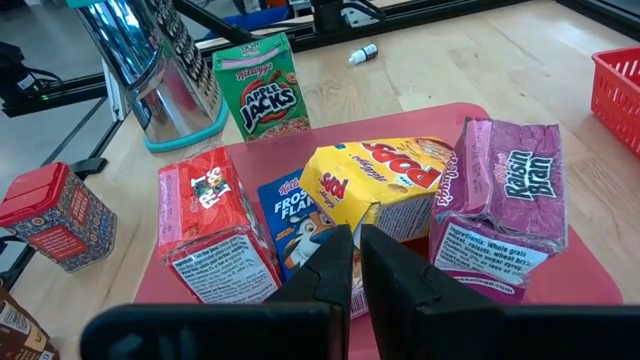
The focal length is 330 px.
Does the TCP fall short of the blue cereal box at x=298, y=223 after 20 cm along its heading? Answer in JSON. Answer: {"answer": false}
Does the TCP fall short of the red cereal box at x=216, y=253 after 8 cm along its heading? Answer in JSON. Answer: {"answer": false}
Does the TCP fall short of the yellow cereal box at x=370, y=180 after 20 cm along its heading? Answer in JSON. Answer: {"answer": false}
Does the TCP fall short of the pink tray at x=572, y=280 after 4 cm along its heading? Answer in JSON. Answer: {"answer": true}
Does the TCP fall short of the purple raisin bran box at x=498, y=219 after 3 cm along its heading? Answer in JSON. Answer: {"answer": false}
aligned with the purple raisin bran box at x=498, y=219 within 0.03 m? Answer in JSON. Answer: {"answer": false}
